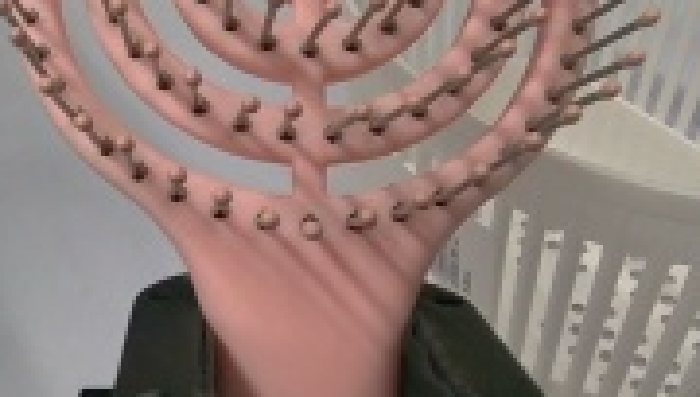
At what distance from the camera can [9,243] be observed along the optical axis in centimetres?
29.9

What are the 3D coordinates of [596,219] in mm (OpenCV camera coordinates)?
(47, 5, 175)

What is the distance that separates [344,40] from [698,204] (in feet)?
0.35

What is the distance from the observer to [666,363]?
197mm

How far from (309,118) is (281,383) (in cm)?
2.4

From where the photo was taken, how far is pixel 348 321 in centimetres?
7.7

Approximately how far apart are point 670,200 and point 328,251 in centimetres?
10.6

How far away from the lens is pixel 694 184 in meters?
0.28

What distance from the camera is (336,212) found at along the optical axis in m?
0.08

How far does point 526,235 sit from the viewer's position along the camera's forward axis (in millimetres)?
188

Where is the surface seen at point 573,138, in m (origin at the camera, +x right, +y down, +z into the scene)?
(0.074, -0.020, 0.305)

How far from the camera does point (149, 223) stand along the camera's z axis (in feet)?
1.00

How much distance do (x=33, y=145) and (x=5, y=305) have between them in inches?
3.48

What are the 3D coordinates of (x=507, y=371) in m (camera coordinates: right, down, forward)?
(0.014, 0.016, 0.078)

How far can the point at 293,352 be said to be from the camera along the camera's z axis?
0.250 ft

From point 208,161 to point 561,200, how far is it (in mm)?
184

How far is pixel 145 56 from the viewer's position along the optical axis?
76mm
